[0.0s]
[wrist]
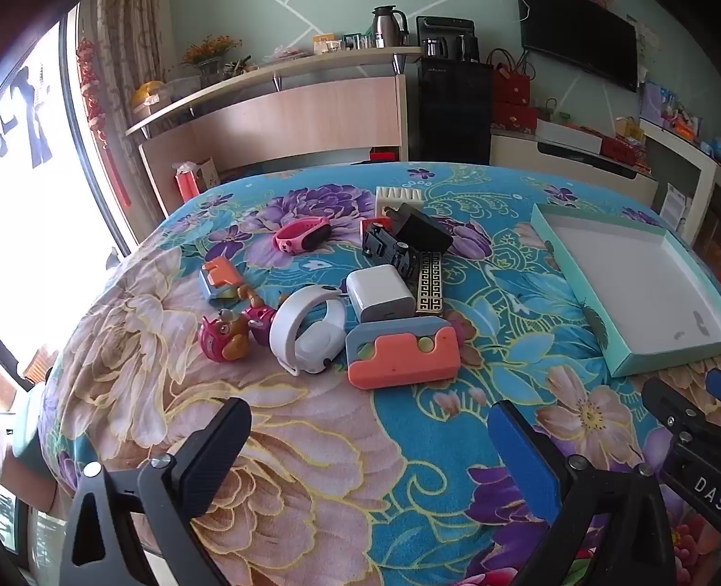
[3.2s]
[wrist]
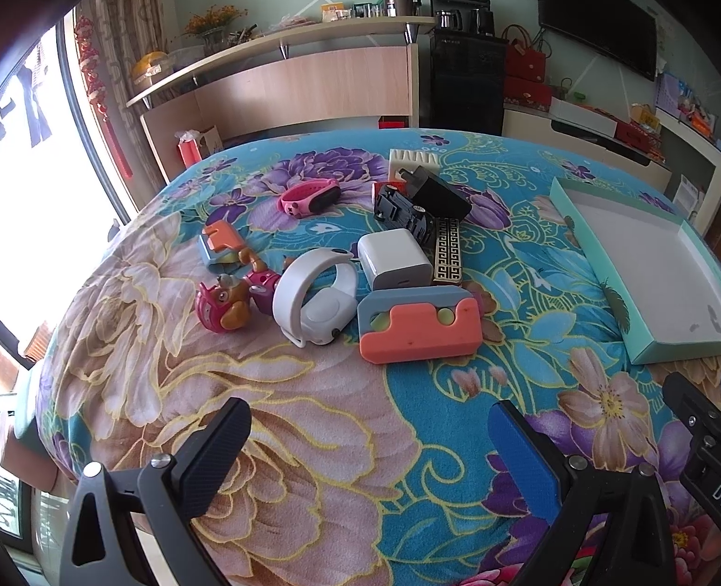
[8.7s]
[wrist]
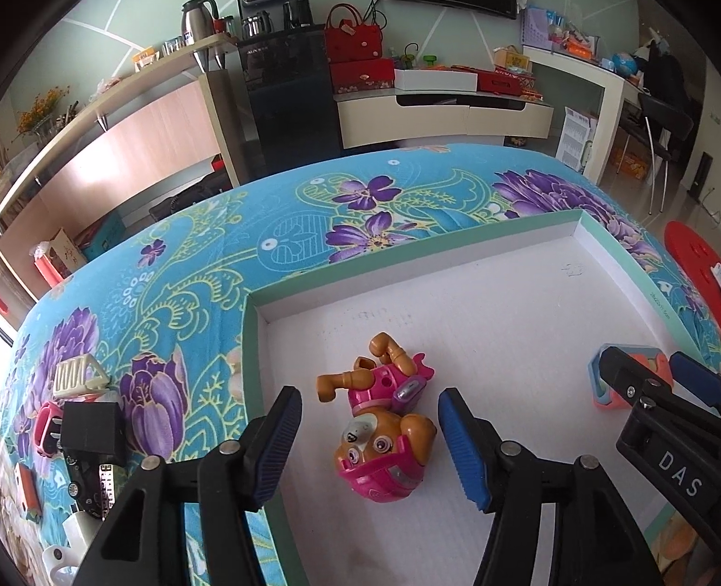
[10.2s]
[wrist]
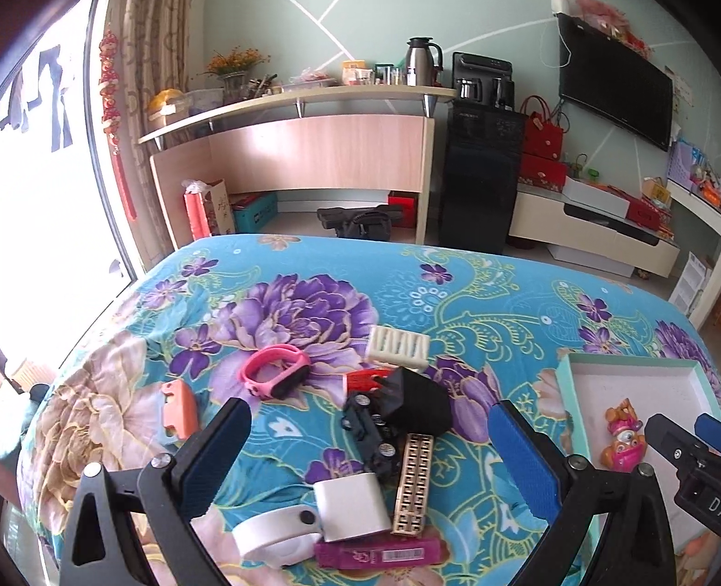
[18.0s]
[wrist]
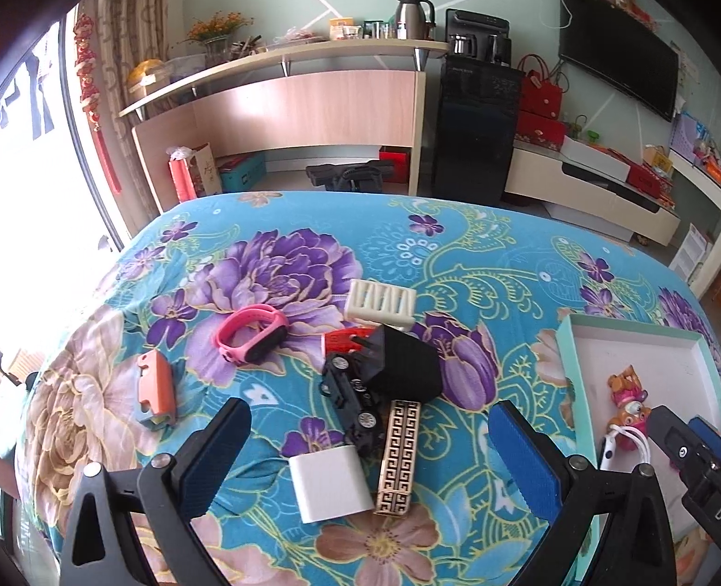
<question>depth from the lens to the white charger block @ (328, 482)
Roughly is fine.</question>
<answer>~0.13 m.</answer>
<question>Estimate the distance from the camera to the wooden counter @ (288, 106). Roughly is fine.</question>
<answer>~1.16 m.</answer>
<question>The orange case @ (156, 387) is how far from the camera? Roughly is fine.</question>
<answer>~0.18 m.</answer>
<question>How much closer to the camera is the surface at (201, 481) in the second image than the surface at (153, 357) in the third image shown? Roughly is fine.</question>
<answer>0.12 m.</answer>
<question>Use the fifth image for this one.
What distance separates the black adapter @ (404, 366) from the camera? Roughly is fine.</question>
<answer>~0.17 m.</answer>
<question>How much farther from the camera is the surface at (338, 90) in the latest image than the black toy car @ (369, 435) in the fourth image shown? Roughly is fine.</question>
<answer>0.90 m.</answer>
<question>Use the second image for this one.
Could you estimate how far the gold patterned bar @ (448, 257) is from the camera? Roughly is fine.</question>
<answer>~0.20 m.</answer>
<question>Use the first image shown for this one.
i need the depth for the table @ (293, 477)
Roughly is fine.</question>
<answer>~0.13 m.</answer>
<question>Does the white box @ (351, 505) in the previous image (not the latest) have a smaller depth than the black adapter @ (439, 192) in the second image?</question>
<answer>Yes.</answer>
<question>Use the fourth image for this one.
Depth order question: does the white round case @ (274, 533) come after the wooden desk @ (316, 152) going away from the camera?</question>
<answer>No.</answer>
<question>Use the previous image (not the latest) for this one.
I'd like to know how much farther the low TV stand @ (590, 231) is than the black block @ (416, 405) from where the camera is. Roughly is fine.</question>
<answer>~0.89 m.</answer>
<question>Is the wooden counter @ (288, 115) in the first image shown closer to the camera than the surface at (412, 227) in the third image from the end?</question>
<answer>No.</answer>
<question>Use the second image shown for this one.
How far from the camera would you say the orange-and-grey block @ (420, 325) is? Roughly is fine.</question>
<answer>~0.15 m.</answer>
